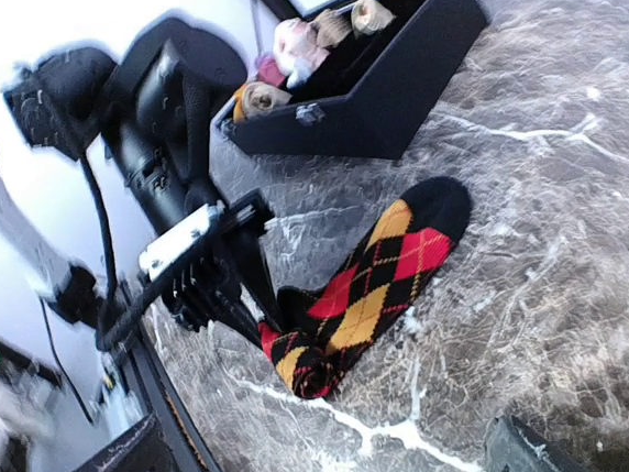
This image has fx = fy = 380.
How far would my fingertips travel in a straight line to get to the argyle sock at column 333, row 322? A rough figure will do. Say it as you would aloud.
six inches

